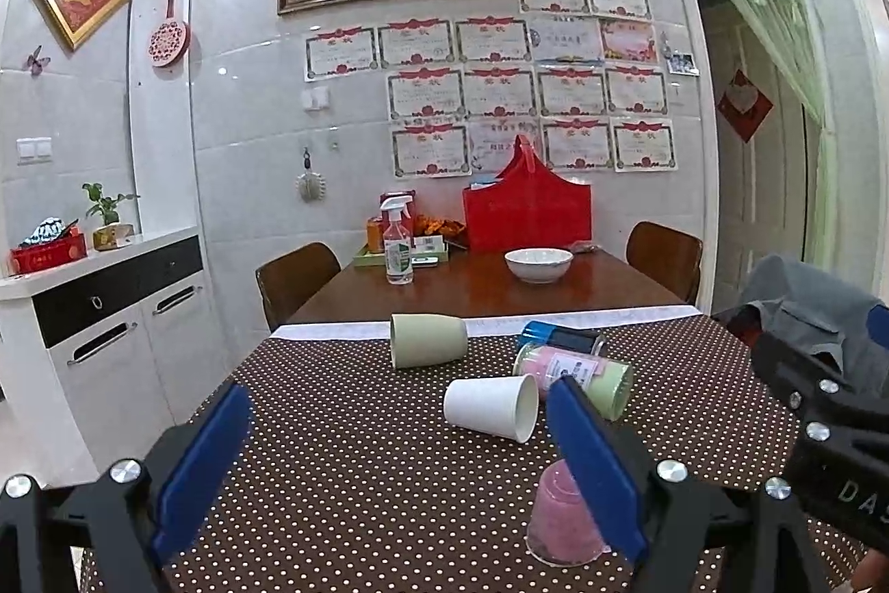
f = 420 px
What's the range from the camera to the green cup at pixel 428,342?

The distance from the camera to the green cup at pixel 428,342 is 586mm.

wondering how long the green cup at pixel 428,342 is

The actual length of the green cup at pixel 428,342 is close to 112mm.

Which object lies further away from the lens, the white paper cup at pixel 492,407 or the pink cup at pixel 560,518?

Between the white paper cup at pixel 492,407 and the pink cup at pixel 560,518, the one lying at greater depth is the white paper cup.

Test: the green cup at pixel 428,342 width greater than 100mm? (Y/N)

N.

